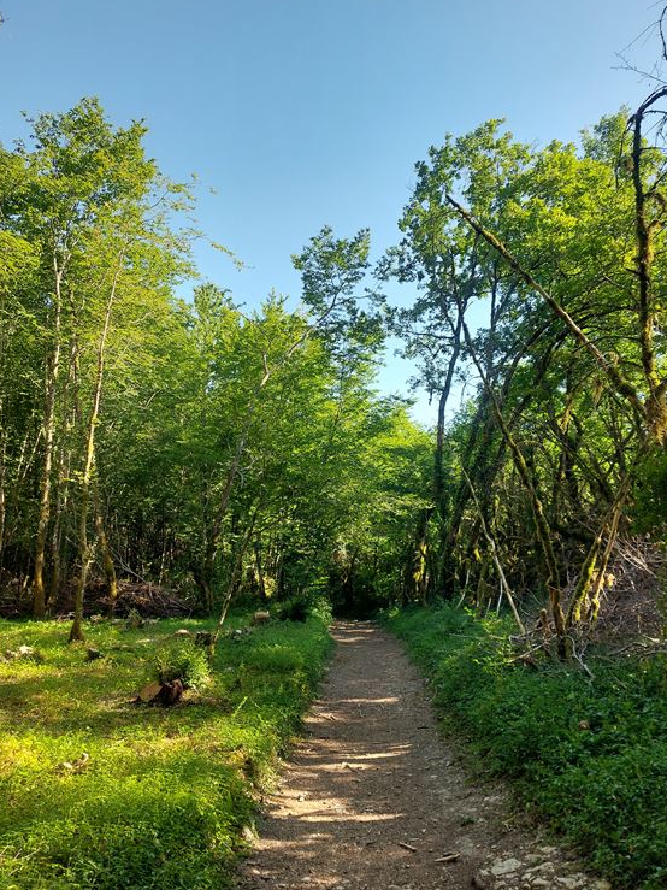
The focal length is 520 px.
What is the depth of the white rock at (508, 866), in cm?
418.4
